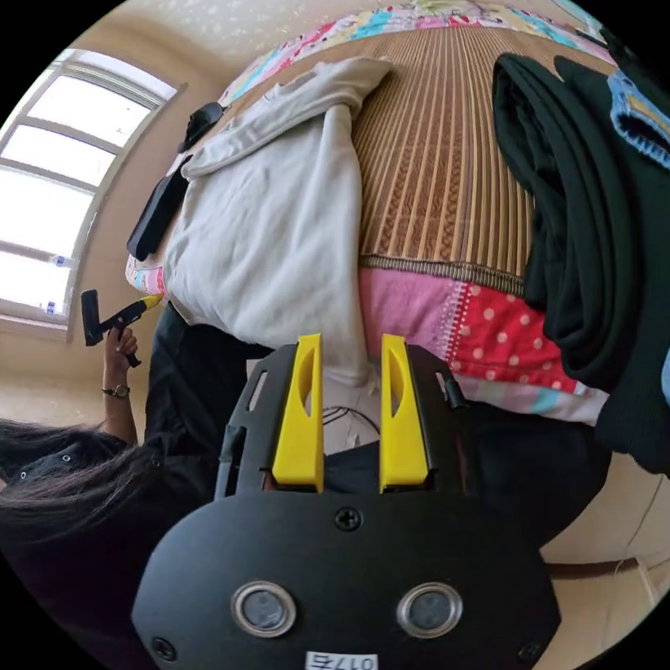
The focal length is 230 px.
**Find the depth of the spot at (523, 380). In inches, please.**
6.3 inches

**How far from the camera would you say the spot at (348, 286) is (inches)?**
8.9 inches

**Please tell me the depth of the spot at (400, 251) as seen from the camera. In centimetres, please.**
20.9 centimetres

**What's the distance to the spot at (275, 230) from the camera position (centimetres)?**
29.5 centimetres

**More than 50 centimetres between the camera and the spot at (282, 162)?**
no

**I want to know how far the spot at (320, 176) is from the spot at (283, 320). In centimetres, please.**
19.0 centimetres

